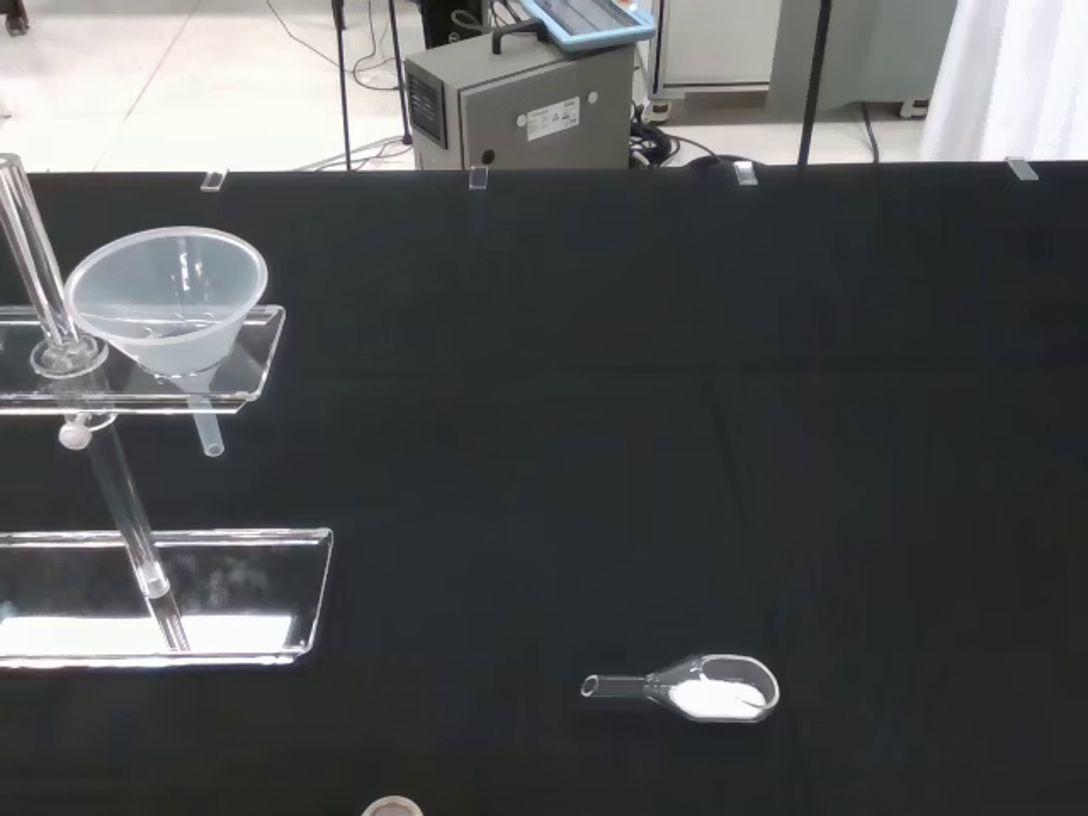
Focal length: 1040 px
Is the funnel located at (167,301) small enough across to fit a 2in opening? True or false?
False
